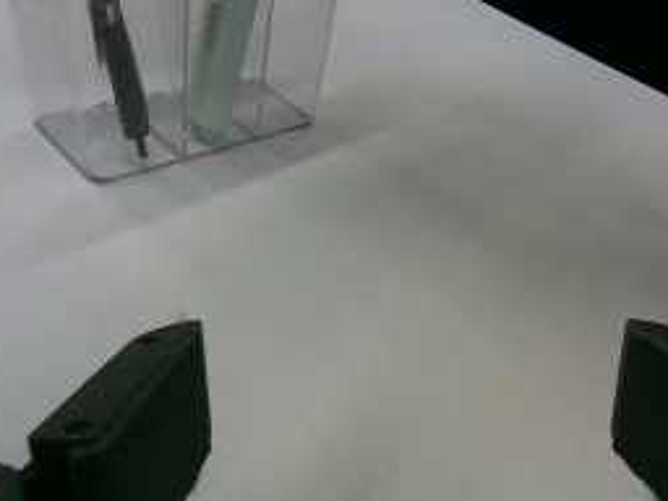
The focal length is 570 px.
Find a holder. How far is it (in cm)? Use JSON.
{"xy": [165, 79], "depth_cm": 22.4}
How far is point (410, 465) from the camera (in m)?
0.177
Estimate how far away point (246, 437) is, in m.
0.171
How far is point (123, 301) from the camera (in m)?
0.196
